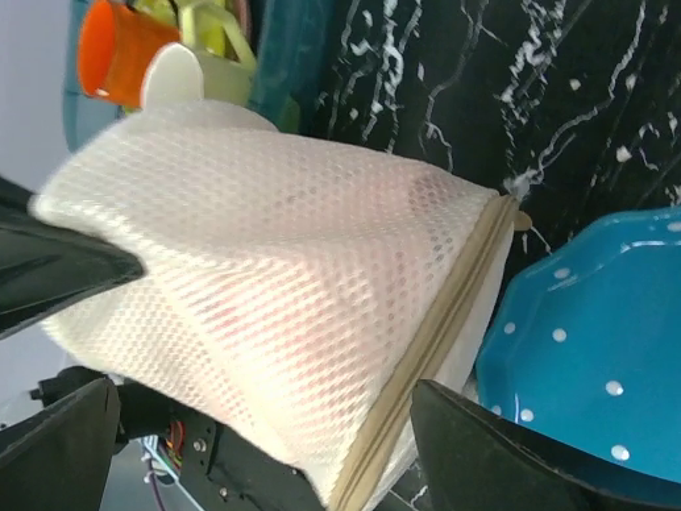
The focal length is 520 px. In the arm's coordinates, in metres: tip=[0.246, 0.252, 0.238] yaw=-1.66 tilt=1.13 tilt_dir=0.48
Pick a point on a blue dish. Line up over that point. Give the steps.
Blue dish: pixel (580, 362)
Spot straight below the gripper: (379, 374)
Gap right in the picture ≈ 0.014 m
Gap up in the picture ≈ -0.004 m
Picture right, in the arm's axes = (cos(yaw), sin(yaw)) = (cos(-1.66), sin(-1.66)) = (-0.089, -0.996)
Picture up, in the arm's axes = (-sin(yaw), cos(yaw)) = (0.996, -0.089)
Move = gap right × picture right + gap up × picture up = 0.014 × (-0.089, -0.996) + (-0.004) × (0.996, -0.089) = (-0.005, -0.014) m
New position = tip + move = (0.246, 0.252) + (-0.005, -0.014) = (0.241, 0.238) m
Distance to move = √((-0.005)² + (-0.014)²) = 0.015 m
Lined up to begin with (within 0.02 m)? 0.015 < 0.02, so yes
